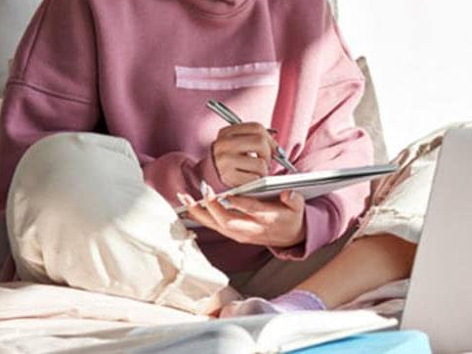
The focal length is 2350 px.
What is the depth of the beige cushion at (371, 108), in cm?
337.6
